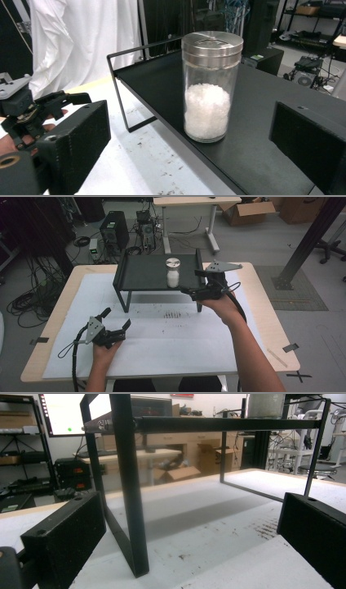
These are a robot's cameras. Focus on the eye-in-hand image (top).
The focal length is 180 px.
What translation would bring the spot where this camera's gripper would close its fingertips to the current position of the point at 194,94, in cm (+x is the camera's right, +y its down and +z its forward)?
(1.0, -0.9, 4.1)

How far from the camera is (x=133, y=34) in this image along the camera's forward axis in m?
1.860

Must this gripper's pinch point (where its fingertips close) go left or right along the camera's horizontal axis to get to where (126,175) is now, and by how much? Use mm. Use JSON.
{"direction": "left", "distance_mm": 92}

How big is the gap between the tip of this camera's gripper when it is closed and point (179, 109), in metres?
0.119

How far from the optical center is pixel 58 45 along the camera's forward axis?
4.871ft

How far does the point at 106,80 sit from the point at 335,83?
2.176 meters

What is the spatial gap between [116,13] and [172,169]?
1.732m

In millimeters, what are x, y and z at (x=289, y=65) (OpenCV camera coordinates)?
(1457, -399, 2203)

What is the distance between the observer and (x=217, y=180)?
30.2 centimetres

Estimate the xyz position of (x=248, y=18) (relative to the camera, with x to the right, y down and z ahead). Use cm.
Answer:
(93.6, -98.0, 218.1)

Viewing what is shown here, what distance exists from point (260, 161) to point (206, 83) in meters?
0.090

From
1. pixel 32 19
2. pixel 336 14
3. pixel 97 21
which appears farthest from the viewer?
pixel 336 14

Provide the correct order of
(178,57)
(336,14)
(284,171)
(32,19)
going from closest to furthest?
(284,171)
(178,57)
(32,19)
(336,14)

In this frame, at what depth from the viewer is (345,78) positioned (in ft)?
4.112

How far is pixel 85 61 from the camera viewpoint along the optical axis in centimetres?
170.5

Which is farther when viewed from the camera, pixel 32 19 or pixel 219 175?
pixel 32 19

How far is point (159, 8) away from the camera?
6.689ft

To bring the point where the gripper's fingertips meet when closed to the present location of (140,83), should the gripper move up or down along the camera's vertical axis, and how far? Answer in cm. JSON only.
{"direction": "up", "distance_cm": 3.0}

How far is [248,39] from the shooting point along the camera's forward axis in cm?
226.2

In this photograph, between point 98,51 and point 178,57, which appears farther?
point 98,51

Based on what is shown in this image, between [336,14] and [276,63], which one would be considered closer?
[276,63]

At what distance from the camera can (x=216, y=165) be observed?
0.527 feet

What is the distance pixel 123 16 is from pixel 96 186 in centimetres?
178.4

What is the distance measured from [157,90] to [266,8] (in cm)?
225.9

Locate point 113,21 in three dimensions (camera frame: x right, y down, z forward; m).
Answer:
(-0.566, -0.720, 1.675)

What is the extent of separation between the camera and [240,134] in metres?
0.189

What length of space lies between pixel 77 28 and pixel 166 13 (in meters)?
1.029
